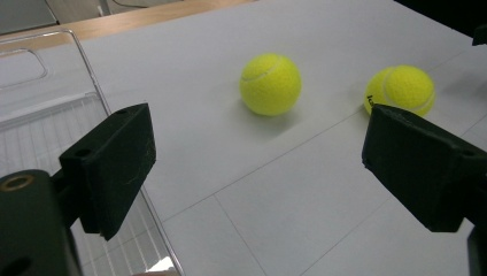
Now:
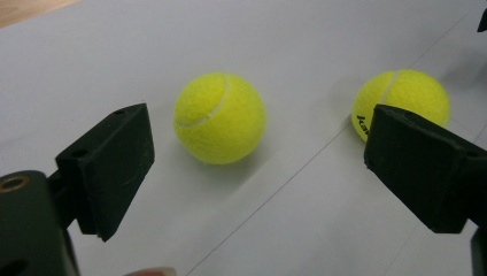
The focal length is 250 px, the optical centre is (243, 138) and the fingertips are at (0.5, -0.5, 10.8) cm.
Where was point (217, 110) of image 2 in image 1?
[272, 69]
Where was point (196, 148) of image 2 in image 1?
[256, 95]
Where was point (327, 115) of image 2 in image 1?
[345, 102]
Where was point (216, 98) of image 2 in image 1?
[272, 63]
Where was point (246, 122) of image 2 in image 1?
[290, 80]
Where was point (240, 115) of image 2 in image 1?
[287, 75]
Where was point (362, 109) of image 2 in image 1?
[370, 91]
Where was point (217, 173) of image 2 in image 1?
[262, 125]
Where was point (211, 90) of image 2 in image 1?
[269, 59]
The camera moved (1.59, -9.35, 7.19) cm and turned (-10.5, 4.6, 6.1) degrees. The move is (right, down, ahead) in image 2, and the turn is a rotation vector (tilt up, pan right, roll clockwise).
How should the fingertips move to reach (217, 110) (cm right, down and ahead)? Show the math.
Same point in image 1: (272, 69)
Lens distortion: small
Without the rotation = (272, 69) rotated by (10.5, -4.6, -6.1) degrees = (243, 15)
Shift in y = 15 − 110 = -95 px
Pixels from centre = 15 − 138 = -123 px
Depth = (focal length × move down − pixels from centre × move ahead) ÷ shift = (250 × (-9.35) − (-123) × 7.19) ÷ (-95) = (-2337.5 − (-884.37)) ÷ (-95) = -1453.13 ÷ (-95) = 15.3 cm
Right of the camera = (x − centre x) × depth ÷ focal length = (217 − 243) × 15.3 ÷ 250 = -1.6 cm
Down from the camera = (y − centre y) × depth ÷ focal length = (110 − 138) × 15.3 ÷ 250 = -1.7 cm
From the fingertips = (right, down, depth) − fingertips = (-1.6, -1.7, 15.3) − (0.5, -0.5, 10.8) = (-2.1, -1.2, 4.5) cm
Between the fingers? no
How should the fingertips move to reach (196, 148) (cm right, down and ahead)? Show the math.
Same point in image 1: (256, 95)
Lens distortion: small
Without the rotation = (256, 95) rotated by (10.5, -4.6, -6.1) degrees = (229, 46)
Shift in y = 46 − 148 = -102 px
Pixels from centre = 46 − 138 = -92 px
Depth = (focal length × move down − pixels from centre × move ahead) ÷ shift = (250 × (-9.35) − (-92) × 7.19) ÷ (-102) = (-2337.5 − (-661.48)) ÷ (-102) = -1676.02 ÷ (-102) = 16.4 cm
Right of the camera = (x − centre x) × depth ÷ focal length = (196 − 243) × 16.4 ÷ 250 = -3.1 cm
Down from the camera = (y − centre y) × depth ÷ focal length = (148 − 138) × 16.4 ÷ 250 = 0.7 cm
From the fingertips = (right, down, depth) − fingertips = (-3.1, 0.7, 16.4) − (0.5, -0.5, 10.8) = (-3.6, 1.2, 5.6) cm
Between the fingers? no
